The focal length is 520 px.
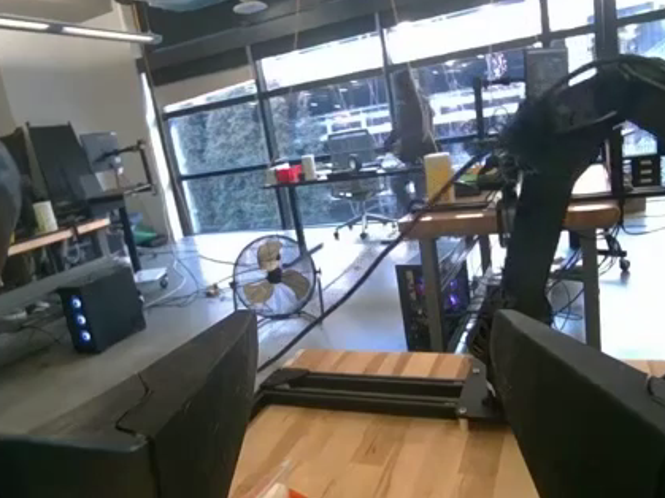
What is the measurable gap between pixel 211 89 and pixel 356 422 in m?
5.128

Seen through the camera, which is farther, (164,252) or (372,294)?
(164,252)

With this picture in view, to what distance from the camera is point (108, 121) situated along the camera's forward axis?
5293mm

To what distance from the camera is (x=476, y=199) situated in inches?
83.94

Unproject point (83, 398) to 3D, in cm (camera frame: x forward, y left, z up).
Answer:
(289.5, 140.2, -84.3)

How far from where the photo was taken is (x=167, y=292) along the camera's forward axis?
456.9cm

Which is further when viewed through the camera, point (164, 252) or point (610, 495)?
point (164, 252)

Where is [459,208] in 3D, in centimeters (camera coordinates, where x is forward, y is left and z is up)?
(205.5, -50.8, 16.3)

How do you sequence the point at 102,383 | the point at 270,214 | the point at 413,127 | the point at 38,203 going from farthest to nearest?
the point at 270,214, the point at 413,127, the point at 38,203, the point at 102,383

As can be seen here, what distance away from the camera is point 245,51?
16.622 ft

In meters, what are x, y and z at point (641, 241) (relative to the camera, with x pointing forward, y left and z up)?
(3.935, -2.396, 0.056)

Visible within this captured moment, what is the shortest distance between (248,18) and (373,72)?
1.392m

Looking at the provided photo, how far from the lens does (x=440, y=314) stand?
210.4cm

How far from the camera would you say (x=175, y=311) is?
4169 millimetres

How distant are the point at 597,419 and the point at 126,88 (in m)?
6.097

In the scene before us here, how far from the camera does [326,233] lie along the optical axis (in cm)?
495.2

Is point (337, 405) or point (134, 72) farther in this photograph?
point (134, 72)

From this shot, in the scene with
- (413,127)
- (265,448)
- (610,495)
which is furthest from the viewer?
(413,127)

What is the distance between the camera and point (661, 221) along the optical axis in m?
3.953

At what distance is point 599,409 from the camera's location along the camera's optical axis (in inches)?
2.77

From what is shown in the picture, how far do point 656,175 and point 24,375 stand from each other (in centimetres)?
380.4

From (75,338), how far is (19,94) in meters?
2.526

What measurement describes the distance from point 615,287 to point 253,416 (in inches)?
121.42
